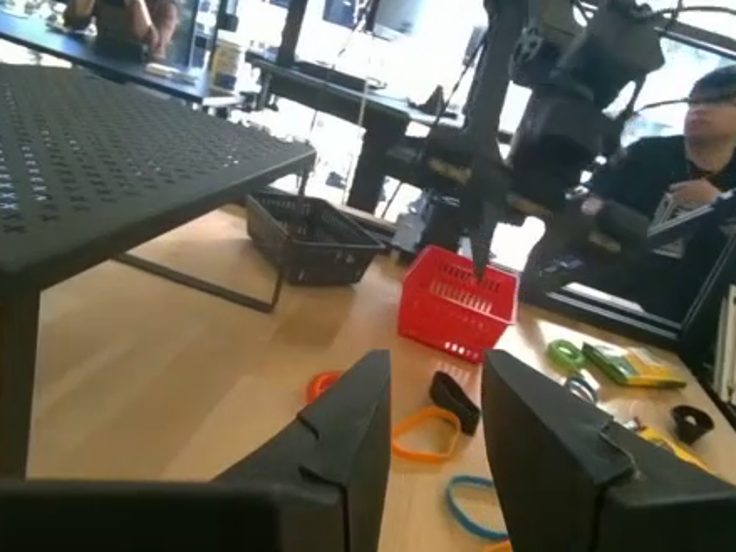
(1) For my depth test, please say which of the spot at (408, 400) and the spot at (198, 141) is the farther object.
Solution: spot at (408, 400)
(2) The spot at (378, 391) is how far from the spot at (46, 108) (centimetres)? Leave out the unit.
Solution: 33.8
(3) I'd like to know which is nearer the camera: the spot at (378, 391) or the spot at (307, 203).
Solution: spot at (378, 391)
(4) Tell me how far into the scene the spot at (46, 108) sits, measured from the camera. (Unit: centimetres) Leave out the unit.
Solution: 33.2
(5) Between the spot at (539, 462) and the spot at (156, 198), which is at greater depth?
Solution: spot at (156, 198)
